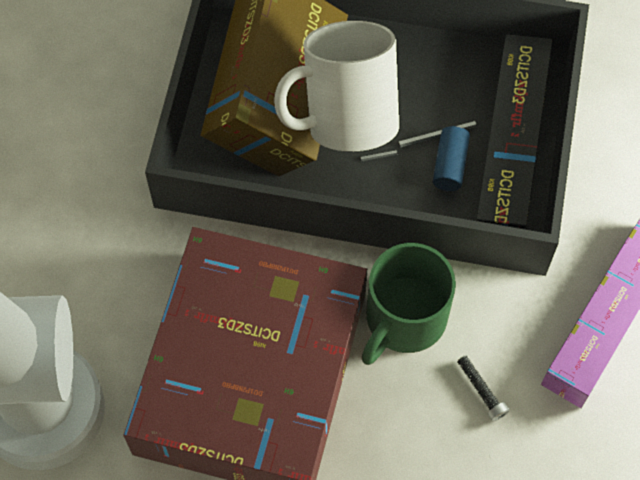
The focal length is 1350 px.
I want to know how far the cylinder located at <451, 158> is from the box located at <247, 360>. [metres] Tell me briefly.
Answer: approx 0.29 m
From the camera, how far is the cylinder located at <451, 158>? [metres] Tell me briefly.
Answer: Its depth is about 1.29 m.
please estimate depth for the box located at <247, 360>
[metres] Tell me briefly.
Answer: Roughly 1.17 m.
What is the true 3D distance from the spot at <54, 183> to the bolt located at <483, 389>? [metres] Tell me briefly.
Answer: About 0.46 m, straight-line.
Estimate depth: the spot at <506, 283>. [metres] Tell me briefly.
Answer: Maybe 1.27 m.
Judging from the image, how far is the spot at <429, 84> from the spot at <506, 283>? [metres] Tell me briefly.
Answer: Somewhere around 0.22 m.
